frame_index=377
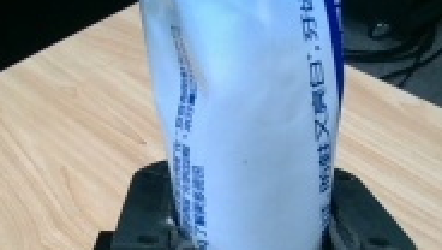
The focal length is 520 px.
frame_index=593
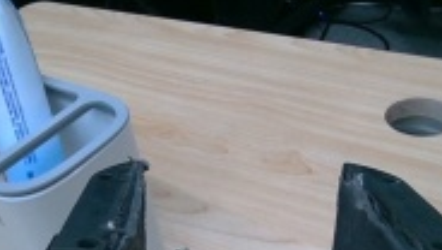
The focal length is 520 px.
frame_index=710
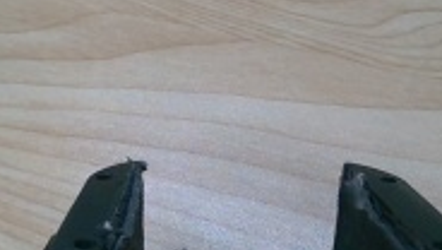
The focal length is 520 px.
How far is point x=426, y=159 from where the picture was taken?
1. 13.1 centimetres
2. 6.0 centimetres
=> 1. 13.1 centimetres
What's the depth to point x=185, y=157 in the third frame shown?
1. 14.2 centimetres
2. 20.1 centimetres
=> 1. 14.2 centimetres
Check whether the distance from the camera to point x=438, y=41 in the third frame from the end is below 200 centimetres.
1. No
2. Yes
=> 2. Yes
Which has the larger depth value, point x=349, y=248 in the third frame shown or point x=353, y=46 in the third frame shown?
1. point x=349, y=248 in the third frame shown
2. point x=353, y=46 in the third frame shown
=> 2. point x=353, y=46 in the third frame shown
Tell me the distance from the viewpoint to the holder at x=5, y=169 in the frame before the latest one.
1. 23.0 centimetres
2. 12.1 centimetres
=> 1. 23.0 centimetres
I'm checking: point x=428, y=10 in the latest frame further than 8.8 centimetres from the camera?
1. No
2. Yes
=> 2. Yes
